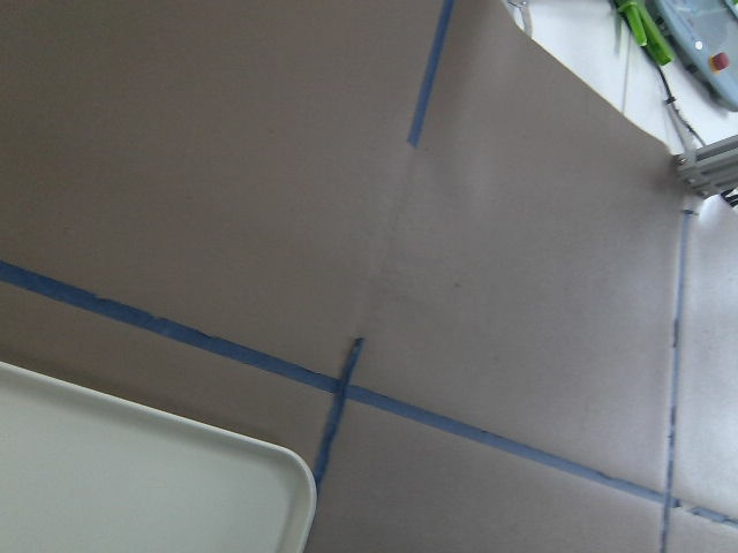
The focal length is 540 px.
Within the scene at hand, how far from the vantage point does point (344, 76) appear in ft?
1.369

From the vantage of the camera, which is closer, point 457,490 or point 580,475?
point 457,490

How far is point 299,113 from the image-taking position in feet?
1.280

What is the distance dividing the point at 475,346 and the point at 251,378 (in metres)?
0.193

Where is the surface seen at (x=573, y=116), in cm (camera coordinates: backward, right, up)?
(-57.0, 21.7, 17.3)

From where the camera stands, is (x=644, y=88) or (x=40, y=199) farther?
(x=644, y=88)

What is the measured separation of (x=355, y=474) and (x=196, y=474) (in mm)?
109

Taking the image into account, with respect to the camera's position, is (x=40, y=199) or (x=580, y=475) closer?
(x=40, y=199)

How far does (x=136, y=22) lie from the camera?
338 mm

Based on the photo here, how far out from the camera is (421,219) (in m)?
0.436

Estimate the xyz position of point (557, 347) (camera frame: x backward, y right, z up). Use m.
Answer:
(-0.498, 0.174, -0.063)

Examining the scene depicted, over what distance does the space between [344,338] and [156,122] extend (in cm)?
18.6

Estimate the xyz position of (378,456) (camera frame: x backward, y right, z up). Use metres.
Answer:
(-0.378, 0.007, -0.125)

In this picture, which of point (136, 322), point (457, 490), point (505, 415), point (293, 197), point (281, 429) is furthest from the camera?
point (505, 415)

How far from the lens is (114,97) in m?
0.323

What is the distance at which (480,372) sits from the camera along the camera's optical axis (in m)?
0.442

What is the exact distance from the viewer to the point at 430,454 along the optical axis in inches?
15.84

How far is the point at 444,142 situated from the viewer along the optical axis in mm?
463

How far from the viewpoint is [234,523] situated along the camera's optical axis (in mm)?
317

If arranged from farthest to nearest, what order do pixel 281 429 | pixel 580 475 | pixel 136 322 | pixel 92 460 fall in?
1. pixel 580 475
2. pixel 281 429
3. pixel 136 322
4. pixel 92 460

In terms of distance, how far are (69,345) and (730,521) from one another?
0.699 metres

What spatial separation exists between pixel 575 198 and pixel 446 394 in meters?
0.263

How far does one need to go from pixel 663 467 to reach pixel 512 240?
297 mm
